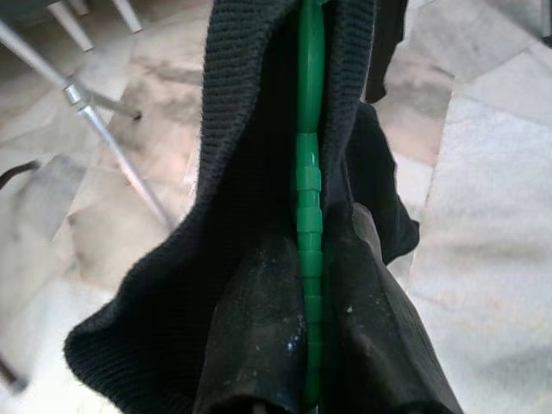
Query: Roughly how much farther back than pixel column 299, row 89 is pixel column 533, row 21?
Result: Pixel column 533, row 21 is 83.8 centimeters farther back.
